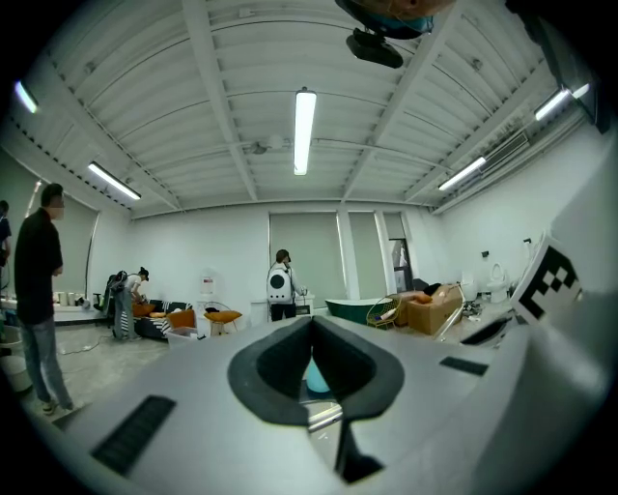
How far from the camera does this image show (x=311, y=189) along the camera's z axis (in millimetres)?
2954

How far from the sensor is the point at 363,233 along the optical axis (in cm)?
322.7

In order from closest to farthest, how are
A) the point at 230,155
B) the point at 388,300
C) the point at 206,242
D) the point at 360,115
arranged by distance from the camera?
the point at 360,115 → the point at 230,155 → the point at 388,300 → the point at 206,242

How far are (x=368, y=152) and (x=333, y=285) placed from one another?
2.497 meters

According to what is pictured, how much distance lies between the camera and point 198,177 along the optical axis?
2.121m

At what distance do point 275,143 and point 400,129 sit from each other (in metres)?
1.715

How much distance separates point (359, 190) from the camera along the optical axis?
308.3 centimetres

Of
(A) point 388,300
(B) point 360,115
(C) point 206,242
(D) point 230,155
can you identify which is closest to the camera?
(B) point 360,115

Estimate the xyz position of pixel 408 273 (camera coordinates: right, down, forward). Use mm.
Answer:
(2554, 688, 3323)

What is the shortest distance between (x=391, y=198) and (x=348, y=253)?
1741 mm

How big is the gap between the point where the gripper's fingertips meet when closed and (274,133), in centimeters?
219.5

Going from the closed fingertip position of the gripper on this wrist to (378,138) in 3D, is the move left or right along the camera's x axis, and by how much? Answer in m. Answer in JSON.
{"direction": "right", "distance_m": 0.895}

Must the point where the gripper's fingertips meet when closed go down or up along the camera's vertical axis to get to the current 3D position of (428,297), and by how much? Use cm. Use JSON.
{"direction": "down", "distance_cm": 76.2}

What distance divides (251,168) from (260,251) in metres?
1.549

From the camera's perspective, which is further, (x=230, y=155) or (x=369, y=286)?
(x=369, y=286)

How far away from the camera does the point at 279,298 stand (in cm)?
184.8

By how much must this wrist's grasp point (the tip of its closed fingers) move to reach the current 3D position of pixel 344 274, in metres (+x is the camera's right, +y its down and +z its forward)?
(0.722, 0.536, 2.930)

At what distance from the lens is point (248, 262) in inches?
107.89

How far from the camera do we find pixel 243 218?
9.639ft

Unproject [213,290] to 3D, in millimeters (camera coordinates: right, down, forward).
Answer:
(-1861, 853, 2469)

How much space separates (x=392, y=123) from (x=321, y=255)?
2.554m

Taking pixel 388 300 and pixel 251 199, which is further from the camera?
pixel 251 199

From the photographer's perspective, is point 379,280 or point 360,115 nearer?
point 360,115

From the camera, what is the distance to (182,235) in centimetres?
266.7

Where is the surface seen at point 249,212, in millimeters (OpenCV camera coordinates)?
(-1310, -746, 2990)

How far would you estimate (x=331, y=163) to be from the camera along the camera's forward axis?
224.9cm

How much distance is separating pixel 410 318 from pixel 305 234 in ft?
8.464
